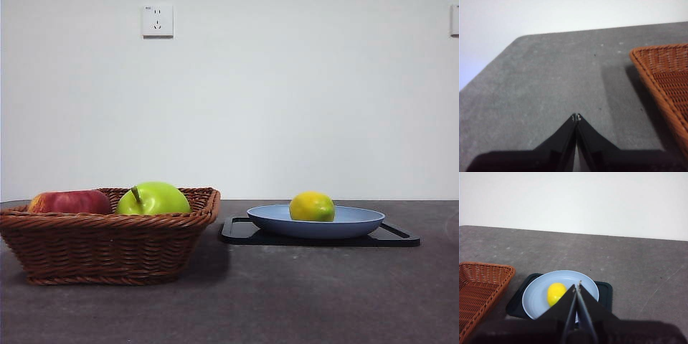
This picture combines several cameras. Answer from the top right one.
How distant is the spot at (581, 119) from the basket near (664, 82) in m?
Best guess: 0.284 metres.
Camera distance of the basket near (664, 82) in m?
Approximately 0.337 metres.
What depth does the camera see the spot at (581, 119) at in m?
That's 0.118 metres.
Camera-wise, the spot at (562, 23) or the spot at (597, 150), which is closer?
The spot at (597, 150).
